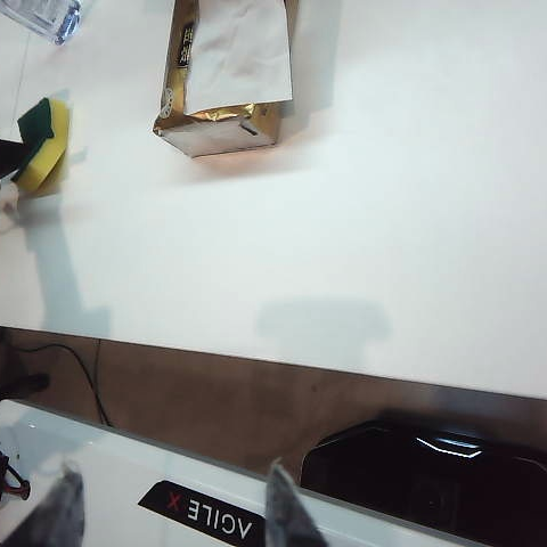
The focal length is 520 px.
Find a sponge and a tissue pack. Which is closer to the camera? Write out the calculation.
Sponge: pixel (43, 124), depth ~ 62.3 cm
Tissue pack: pixel (231, 128), depth ~ 41.2 cm
Compare the depths: 41.2 < 62.3
Closer: tissue pack
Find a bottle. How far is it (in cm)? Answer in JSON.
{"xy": [54, 19], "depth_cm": 65.1}
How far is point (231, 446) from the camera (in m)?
1.351
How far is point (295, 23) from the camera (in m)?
0.439
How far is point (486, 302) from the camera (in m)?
0.309
